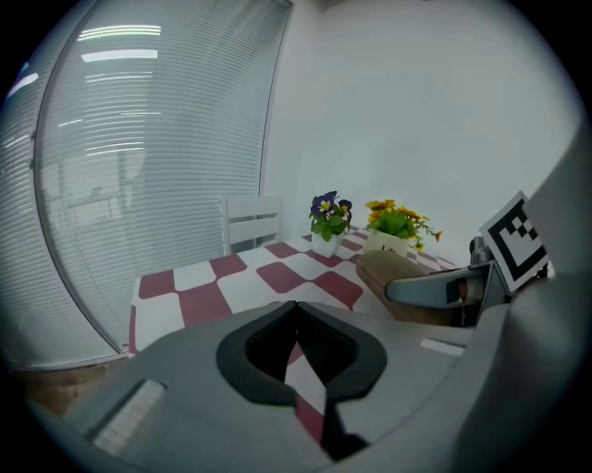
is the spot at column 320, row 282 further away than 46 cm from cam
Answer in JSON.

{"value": false}

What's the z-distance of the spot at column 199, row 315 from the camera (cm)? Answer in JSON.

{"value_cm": 14.5}

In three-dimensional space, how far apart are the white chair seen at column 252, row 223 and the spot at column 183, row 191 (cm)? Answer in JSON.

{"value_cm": 35.9}

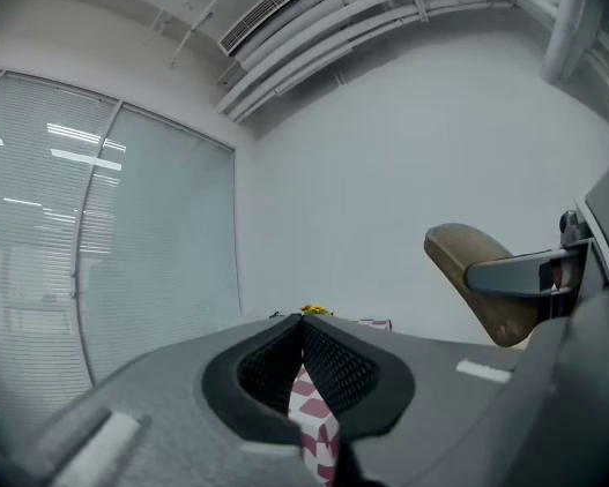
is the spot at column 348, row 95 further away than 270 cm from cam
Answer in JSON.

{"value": false}

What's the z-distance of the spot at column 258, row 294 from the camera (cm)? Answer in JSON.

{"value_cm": 146.3}

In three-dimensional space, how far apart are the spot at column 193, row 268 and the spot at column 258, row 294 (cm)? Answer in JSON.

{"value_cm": 60.4}

